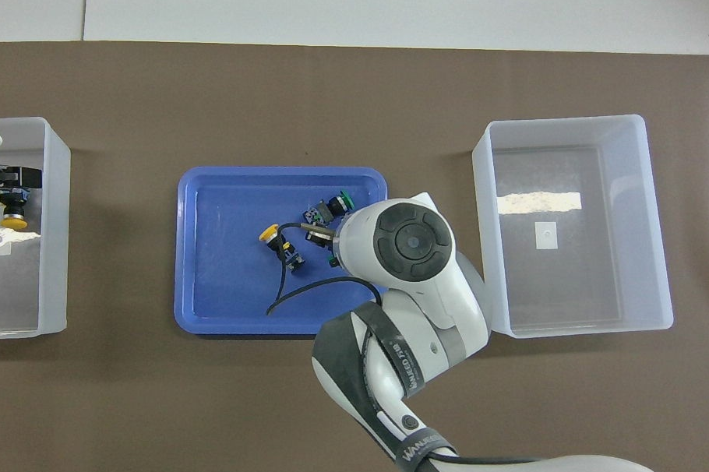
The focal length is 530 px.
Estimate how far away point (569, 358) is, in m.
0.858
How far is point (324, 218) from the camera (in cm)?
85.9
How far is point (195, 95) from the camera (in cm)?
92.2
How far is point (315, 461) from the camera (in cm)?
84.0
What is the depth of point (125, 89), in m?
0.922
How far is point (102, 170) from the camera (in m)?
0.892
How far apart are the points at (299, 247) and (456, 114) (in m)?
0.359
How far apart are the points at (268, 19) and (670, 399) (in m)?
0.918
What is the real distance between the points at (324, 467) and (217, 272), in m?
0.352
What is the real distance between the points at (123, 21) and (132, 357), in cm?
58.1
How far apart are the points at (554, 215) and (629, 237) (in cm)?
12.0
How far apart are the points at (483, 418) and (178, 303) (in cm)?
51.9
